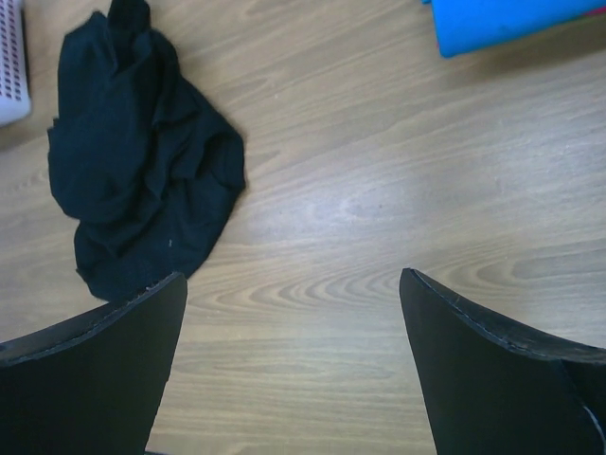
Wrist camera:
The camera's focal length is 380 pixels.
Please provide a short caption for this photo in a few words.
Crumpled dark cloth on a wooden surface
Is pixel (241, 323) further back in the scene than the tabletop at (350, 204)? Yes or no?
Yes
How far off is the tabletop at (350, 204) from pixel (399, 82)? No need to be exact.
11 cm
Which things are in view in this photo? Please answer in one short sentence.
A dark crumpled cloth, part of a blue object, part of a white perforated object and two dark gripper fingers are in view on a wood-grain surface.
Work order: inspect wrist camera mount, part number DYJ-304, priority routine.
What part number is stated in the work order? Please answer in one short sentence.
The part number stated in the work order is DYJ-304.
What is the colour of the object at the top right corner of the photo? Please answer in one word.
Blue
